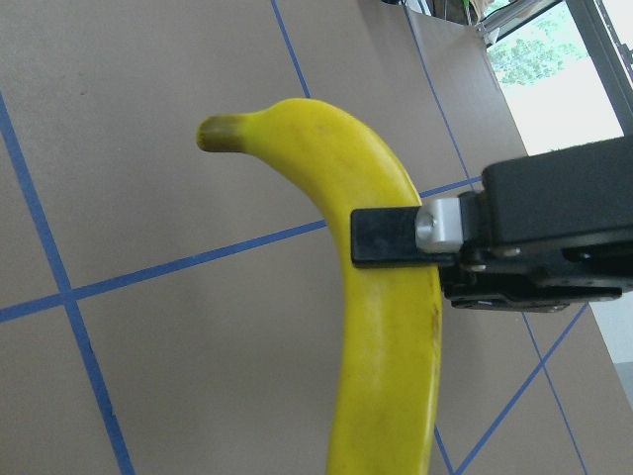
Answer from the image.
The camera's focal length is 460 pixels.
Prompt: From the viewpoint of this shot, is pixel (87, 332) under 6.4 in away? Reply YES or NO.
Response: NO.

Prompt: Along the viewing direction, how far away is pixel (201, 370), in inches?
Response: Approximately 17.4 in.

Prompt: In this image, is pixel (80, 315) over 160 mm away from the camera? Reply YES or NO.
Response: YES.

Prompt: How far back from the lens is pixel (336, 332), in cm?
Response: Approximately 57.6 cm.

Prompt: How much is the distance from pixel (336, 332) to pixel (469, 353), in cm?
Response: Approximately 30.5 cm.

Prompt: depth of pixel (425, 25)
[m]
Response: Approximately 1.041 m.

